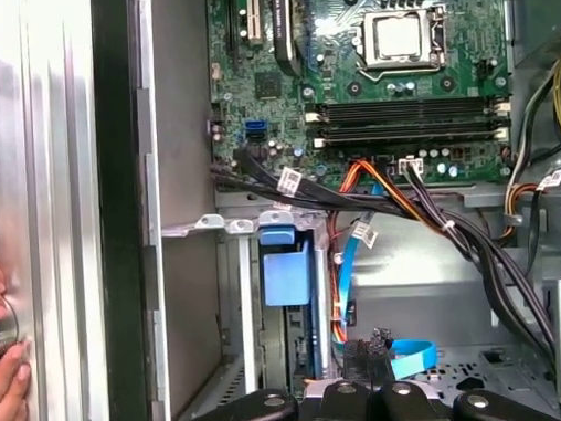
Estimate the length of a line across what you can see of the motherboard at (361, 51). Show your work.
Physical span ≈ 24.4 cm
Endpoints: (210, 51), (505, 51)
Apparent span = 505 - 210 = 295 px
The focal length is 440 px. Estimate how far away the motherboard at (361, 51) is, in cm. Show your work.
Depth = focal length * physical span / apparent span = 440 * 24.4 / 295 = 36.4 cm
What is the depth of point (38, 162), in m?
0.39
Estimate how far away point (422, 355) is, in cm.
19.2
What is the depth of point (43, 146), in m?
0.39
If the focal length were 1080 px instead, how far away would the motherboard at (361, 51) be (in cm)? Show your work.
Depth = focal length * physical span / apparent span = 1080 * 24.4 / 295 = 89.3 cm
